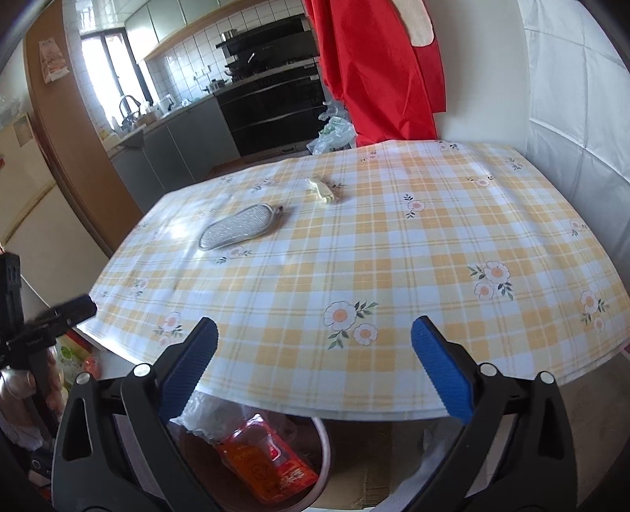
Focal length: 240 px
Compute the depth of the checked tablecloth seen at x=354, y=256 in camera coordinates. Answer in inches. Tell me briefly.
Depth: 13.1 inches.
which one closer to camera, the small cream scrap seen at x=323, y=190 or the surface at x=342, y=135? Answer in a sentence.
The small cream scrap seen at x=323, y=190 is in front.
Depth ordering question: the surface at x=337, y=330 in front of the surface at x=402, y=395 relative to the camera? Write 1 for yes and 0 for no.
0
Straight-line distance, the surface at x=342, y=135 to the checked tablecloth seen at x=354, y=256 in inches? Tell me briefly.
Around 39.4 inches, point to point.
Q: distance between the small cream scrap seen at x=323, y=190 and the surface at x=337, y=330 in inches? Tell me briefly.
Looks like 11.1 inches.
